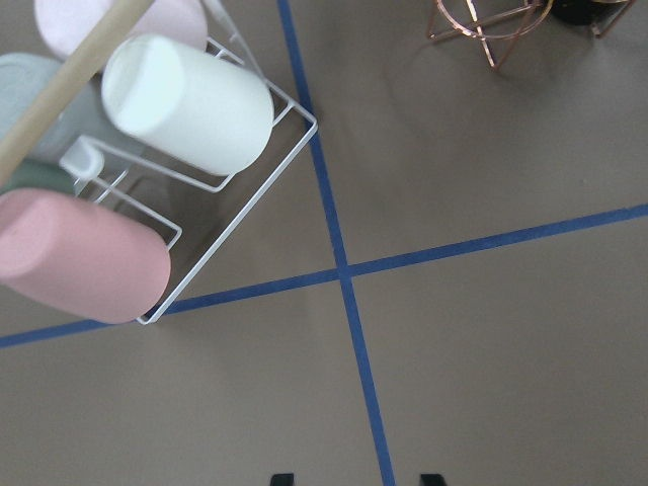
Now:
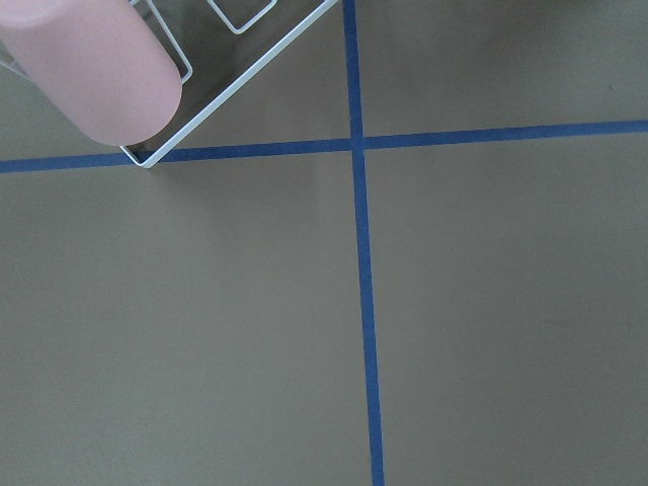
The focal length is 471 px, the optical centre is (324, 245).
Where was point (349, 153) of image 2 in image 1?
[337, 282]
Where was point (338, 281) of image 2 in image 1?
[345, 409]
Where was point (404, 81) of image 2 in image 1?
[379, 207]
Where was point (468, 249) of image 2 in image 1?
[467, 361]
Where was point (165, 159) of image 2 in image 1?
[167, 312]
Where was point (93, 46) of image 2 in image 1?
[79, 268]
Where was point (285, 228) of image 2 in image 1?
[286, 363]
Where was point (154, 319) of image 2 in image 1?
[175, 466]
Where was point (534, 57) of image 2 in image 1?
[500, 165]
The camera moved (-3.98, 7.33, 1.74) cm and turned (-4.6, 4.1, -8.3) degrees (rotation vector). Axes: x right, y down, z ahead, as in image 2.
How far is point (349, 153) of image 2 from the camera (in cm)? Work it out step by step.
In image 1: (337, 282)
Lens distortion: small
Corrected for the turn = (337, 282) rotated by (4.6, -4.1, 8.3) degrees = (301, 243)
Parallax in y = 243 - 153 = 90 px
Pixels from centre = 243 - 245 = -2 px
Depth = (focal length * move down - pixels from centre * move ahead) / parallax = (471 * 7.33 - (-2) * 1.74) / 90 = (3452.43 - (-3.48)) / 90 = 3455.91 / 90 = 38.4 cm
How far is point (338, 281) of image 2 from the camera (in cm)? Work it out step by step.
In image 1: (345, 409)
Lens distortion: small
Corrected for the turn = (345, 409) rotated by (4.6, -4.1, 8.3) degrees = (291, 367)
Parallax in y = 367 - 281 = 86 px
Pixels from centre = 367 - 245 = 122 px
Depth = (focal length * move down - pixels from centre * move ahead) / parallax = (471 * 7.33 - 122 * 1.74) / 86 = (3452.43 - 212.28) / 86 = 3240.15 / 86 = 37.7 cm
